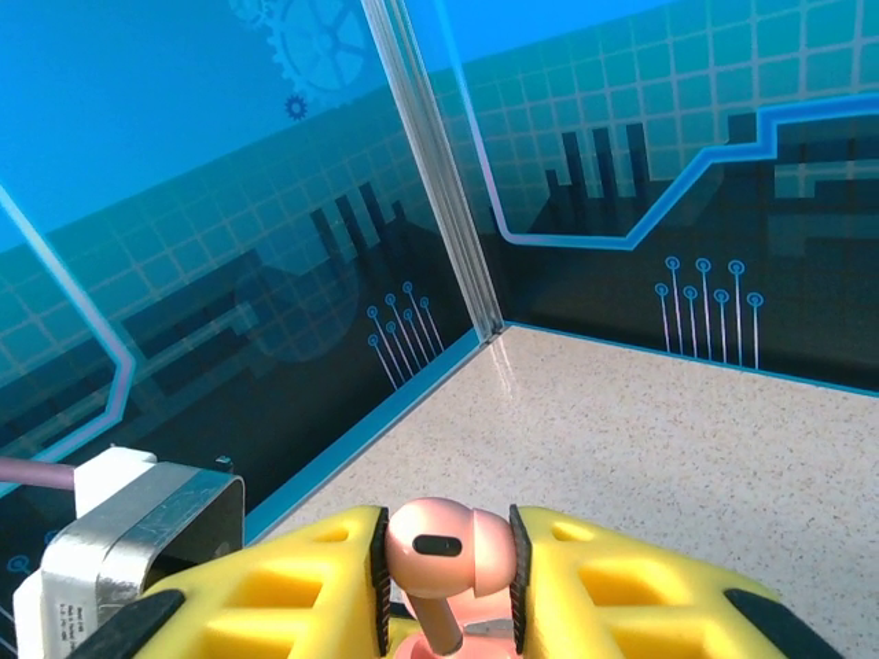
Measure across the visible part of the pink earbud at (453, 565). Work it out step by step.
Actual size ~ 1.9 cm
Endpoints: (406, 591), (512, 533)
Size in pixels = sqrt((512 - 406)**2 + (591 - 533)**2) = 121 px
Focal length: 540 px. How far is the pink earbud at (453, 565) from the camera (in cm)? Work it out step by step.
Depth = focal length * actual size / size in pixels = 540 * 1.9 / 121 = 8.5 cm
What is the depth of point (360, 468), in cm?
71.0
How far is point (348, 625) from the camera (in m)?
0.061
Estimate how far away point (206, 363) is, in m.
0.660
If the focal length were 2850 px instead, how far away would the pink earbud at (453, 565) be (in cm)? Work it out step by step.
Depth = focal length * actual size / size in pixels = 2850 * 1.9 / 121 = 44.8 cm
